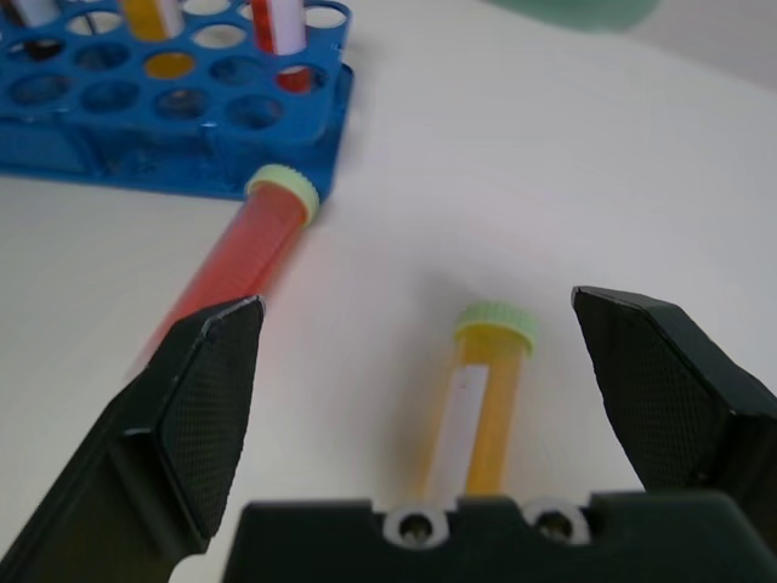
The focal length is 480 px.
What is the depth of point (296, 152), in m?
0.247
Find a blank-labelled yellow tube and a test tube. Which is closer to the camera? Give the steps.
Blank-labelled yellow tube: at (154, 21), depth ≈ 25.4 cm
Test tube: at (494, 333), depth ≈ 19.9 cm
Depths: 19.9 < 25.4
Closer to the camera: test tube
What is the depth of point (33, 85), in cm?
23.9
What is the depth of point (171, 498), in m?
0.065
